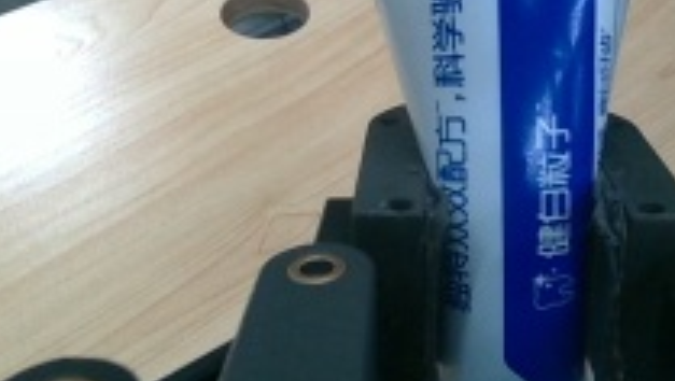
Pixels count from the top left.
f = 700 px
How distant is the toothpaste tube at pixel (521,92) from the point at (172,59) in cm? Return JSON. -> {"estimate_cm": 32.6}
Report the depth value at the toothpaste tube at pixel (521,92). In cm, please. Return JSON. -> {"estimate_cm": 7.4}
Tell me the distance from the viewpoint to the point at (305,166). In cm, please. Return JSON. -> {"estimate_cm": 33.0}
